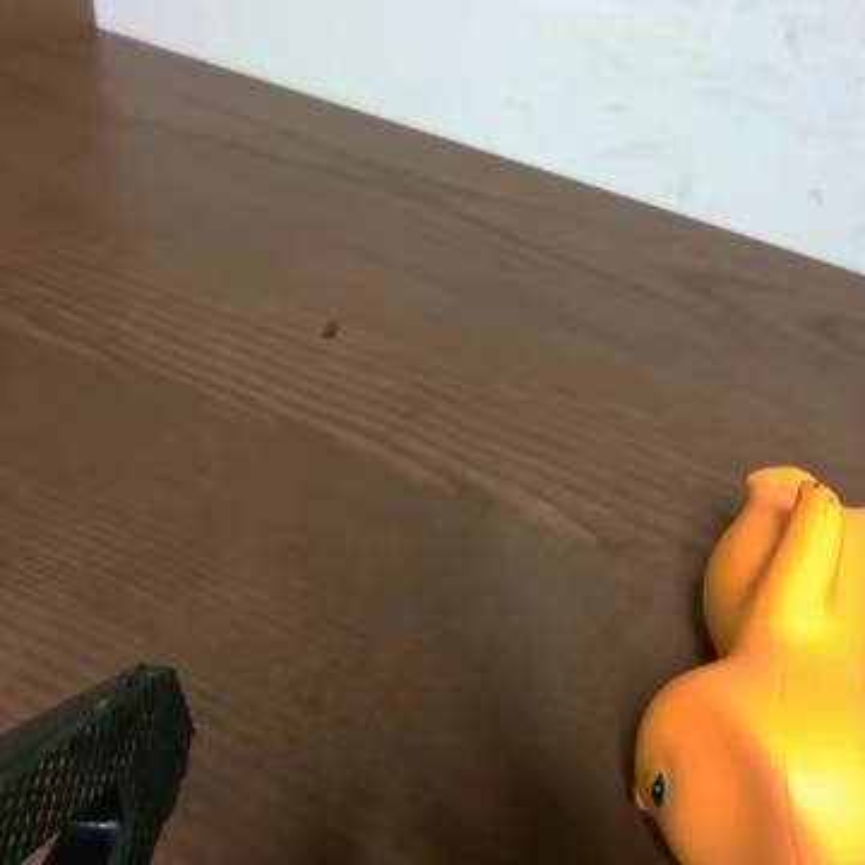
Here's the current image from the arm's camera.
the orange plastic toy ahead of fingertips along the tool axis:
2.3 in
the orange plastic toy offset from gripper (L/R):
right 2.1 in
